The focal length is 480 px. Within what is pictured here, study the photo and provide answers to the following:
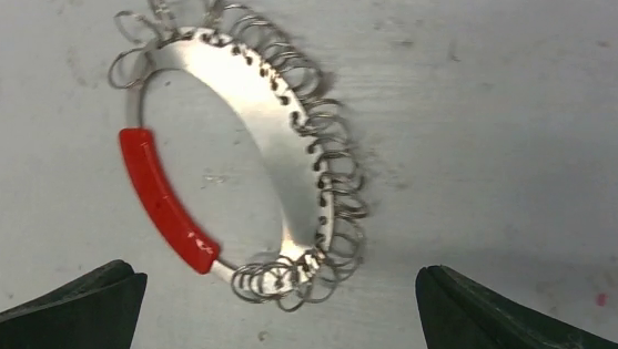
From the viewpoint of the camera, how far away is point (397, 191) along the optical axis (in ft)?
0.700

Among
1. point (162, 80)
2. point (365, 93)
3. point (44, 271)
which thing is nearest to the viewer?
point (365, 93)

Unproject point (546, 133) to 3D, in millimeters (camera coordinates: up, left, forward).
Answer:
(16, -95, 199)

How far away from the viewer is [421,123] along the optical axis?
0.687 feet

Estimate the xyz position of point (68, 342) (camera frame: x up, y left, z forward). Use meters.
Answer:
(-0.035, 0.050, 0.096)

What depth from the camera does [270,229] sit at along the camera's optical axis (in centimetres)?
22.8

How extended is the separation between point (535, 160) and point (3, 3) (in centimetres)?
27.0

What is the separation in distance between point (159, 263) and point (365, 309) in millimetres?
107

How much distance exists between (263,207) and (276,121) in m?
0.041

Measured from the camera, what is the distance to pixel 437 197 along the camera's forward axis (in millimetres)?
210

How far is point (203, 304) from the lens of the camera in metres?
0.239

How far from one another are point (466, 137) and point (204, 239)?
0.130m

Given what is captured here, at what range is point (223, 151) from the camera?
0.230 m

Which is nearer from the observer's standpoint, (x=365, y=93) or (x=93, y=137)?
(x=365, y=93)

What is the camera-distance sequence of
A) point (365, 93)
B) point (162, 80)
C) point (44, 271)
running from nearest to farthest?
1. point (365, 93)
2. point (162, 80)
3. point (44, 271)

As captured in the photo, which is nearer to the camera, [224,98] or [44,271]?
[224,98]

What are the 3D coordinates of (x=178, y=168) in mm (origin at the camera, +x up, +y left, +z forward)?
(3, 65, 236)

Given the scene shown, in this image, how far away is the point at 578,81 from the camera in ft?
0.640

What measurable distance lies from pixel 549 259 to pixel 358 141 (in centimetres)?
9.4

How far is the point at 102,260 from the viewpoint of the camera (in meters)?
0.250

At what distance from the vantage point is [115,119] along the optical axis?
0.789 feet

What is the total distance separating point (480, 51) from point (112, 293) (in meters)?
0.166

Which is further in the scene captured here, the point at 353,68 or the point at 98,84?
the point at 98,84
